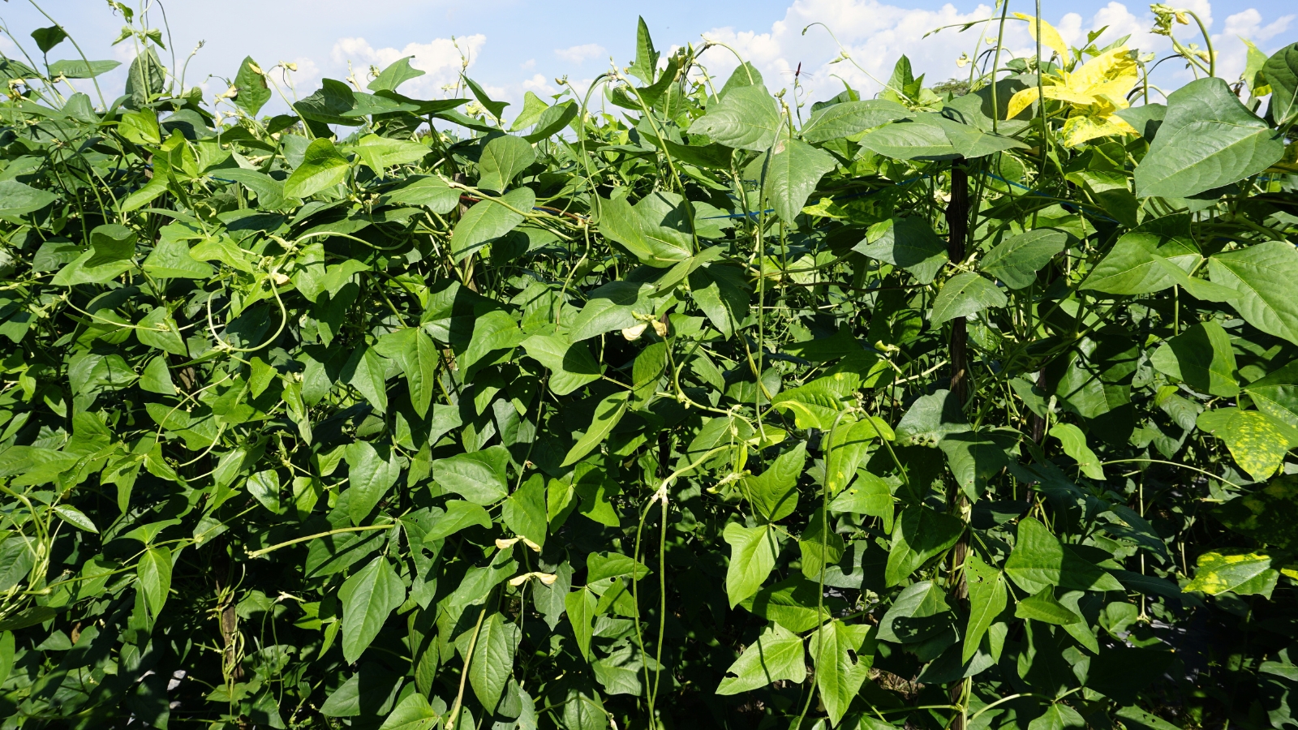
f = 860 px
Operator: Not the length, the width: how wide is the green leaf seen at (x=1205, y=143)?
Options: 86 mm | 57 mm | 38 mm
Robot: 86 mm
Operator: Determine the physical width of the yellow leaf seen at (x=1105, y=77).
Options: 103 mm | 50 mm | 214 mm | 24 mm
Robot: 50 mm
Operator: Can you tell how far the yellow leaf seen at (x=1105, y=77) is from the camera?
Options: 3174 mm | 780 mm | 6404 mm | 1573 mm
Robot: 780 mm
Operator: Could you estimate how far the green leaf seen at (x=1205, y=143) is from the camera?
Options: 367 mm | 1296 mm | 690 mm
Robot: 690 mm
